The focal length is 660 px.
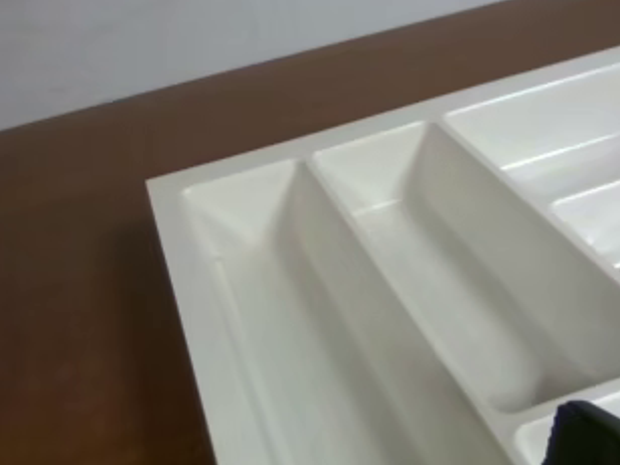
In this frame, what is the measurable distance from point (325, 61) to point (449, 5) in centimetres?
14.9

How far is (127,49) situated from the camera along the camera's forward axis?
57.1 centimetres

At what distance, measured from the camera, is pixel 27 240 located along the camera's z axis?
42.6cm

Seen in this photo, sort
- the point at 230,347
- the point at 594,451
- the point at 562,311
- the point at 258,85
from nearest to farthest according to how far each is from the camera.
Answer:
the point at 594,451 → the point at 230,347 → the point at 562,311 → the point at 258,85

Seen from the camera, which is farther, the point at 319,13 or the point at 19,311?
the point at 319,13

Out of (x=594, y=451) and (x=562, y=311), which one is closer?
(x=594, y=451)

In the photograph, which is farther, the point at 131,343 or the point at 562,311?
the point at 131,343

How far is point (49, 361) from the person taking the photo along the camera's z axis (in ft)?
1.10

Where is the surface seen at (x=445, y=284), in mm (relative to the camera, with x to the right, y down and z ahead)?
(70, 27, 351)

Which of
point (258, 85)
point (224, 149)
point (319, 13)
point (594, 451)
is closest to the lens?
point (594, 451)

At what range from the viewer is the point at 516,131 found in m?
0.42

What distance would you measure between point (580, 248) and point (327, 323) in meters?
0.12

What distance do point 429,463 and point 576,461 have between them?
0.18 meters

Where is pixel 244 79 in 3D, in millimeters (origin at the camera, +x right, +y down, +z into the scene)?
(-60, -139, 588)

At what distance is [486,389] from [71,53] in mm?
450

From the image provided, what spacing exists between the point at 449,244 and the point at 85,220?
24.0 centimetres

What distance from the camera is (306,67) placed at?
1.938 ft

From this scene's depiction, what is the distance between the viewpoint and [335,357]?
0.32 m

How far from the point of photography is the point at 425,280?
35.5 cm

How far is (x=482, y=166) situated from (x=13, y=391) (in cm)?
26.8

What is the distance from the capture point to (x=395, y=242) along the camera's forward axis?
0.38 meters

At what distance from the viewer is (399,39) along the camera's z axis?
0.61m

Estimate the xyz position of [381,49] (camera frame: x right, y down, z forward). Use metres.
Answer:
(0.064, -0.168, 0.602)
